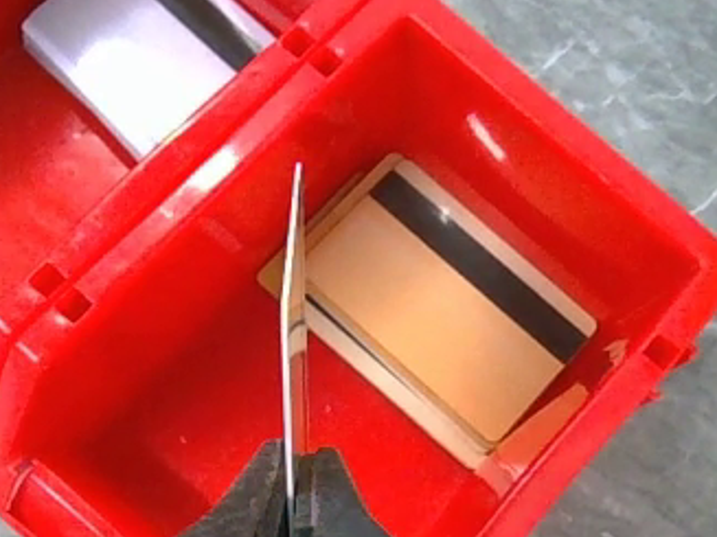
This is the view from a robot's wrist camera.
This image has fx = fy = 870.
<question>What's the range from the camera to pixel (347, 384)?</question>
<answer>roughly 11.0 in</answer>
<question>How far into the scene is pixel (615, 415), counting from the camera?</question>
<answer>roughly 8.1 in</answer>
<question>camera to pixel (601, 481) distance pls</question>
<answer>roughly 10.9 in</answer>
<question>Estimate the distance between the camera and pixel (665, 207).</question>
<answer>roughly 8.7 in</answer>
<question>Are the camera and pixel (44, 281) less than 20 in apart? (Y/N)</question>
<answer>Y</answer>
